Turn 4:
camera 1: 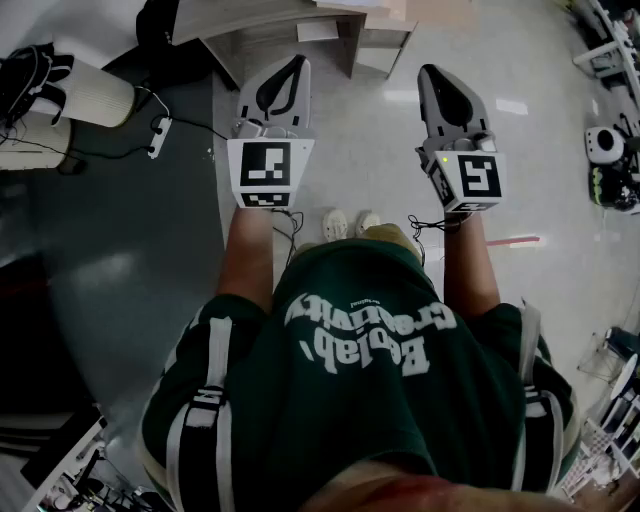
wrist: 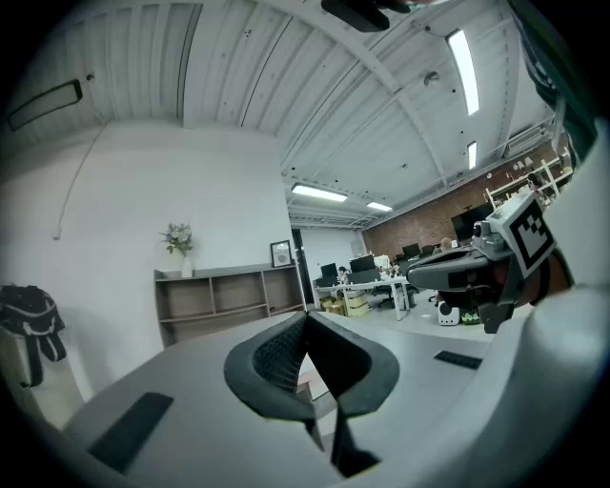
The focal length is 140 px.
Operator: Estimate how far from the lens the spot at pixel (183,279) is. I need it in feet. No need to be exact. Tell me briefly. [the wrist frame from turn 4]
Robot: 2 feet from the camera.
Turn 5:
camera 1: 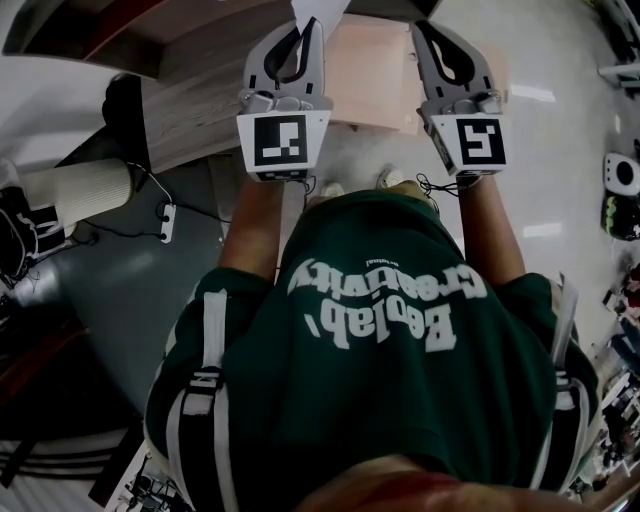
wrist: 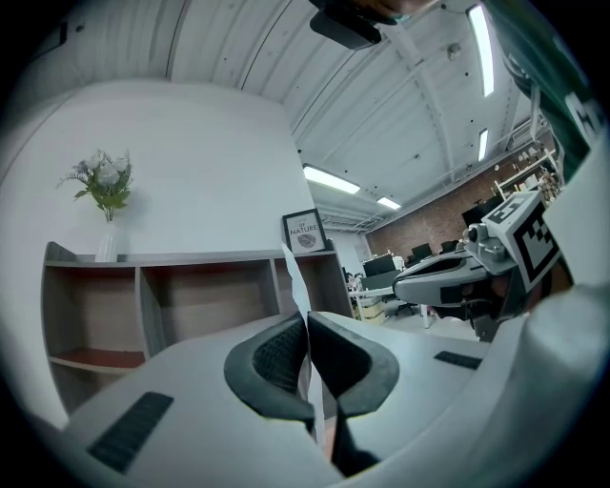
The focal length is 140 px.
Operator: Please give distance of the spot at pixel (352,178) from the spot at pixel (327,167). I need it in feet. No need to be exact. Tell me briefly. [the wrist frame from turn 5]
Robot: Straight line: 2 feet.
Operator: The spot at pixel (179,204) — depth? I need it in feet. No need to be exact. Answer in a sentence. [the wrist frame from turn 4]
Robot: It's 2 feet away.
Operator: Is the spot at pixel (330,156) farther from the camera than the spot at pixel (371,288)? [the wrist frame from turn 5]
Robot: No.
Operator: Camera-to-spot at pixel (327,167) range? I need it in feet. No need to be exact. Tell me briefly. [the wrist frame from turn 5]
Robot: About 7 feet.
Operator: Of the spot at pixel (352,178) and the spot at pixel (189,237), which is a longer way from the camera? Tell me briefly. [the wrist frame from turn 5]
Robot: Probably the spot at pixel (352,178).
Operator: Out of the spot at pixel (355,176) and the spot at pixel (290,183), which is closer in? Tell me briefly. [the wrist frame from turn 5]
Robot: The spot at pixel (290,183).
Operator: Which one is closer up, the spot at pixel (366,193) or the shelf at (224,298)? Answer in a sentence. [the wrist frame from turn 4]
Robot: The shelf at (224,298) is nearer the lens.
